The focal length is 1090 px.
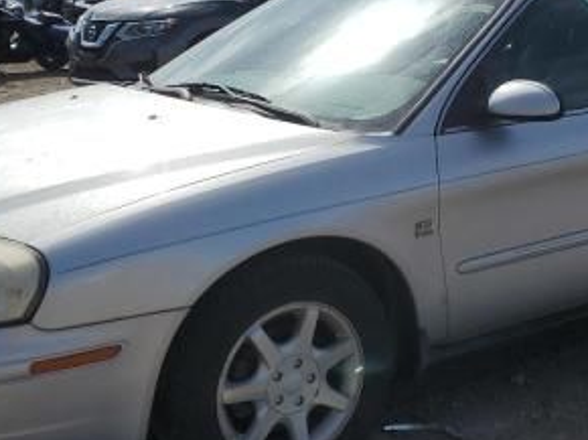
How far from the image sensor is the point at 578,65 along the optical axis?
387 centimetres

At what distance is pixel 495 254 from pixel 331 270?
0.67 meters

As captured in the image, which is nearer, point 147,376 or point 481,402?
point 147,376

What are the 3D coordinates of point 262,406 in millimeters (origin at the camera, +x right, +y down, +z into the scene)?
(-89, 536, 3150)

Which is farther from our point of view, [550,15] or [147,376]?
[550,15]

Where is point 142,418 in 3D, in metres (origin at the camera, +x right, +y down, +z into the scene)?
(-0.40, 0.53, 2.93)

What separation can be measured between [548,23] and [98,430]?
209 centimetres

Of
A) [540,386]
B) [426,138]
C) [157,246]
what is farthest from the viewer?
[540,386]

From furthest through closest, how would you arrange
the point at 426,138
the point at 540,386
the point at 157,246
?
the point at 540,386 → the point at 426,138 → the point at 157,246

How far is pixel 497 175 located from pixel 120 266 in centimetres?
133

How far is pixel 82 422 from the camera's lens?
2.86 metres

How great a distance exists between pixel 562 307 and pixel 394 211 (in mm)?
918

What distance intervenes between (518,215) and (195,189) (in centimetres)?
117

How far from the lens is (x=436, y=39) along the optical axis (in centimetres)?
367

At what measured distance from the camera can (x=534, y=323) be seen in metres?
3.77

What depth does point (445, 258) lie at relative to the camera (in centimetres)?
344

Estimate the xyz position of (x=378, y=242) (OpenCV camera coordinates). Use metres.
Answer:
(0.25, 0.07, 3.27)

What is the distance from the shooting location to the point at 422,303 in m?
3.42

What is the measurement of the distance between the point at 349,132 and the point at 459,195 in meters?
0.40

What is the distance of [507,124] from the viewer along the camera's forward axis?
3.57 metres

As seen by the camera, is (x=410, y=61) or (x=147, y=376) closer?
(x=147, y=376)

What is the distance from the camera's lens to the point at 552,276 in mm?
3738

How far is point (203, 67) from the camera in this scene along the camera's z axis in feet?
13.7
